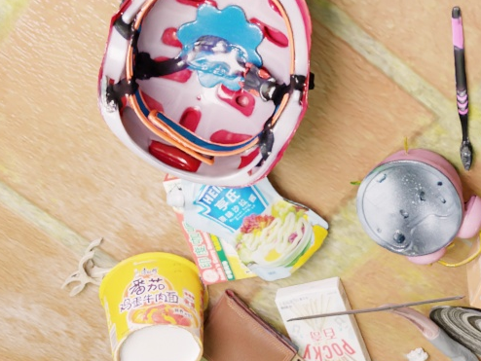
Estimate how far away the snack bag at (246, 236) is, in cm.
104.0
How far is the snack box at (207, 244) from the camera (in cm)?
108.9
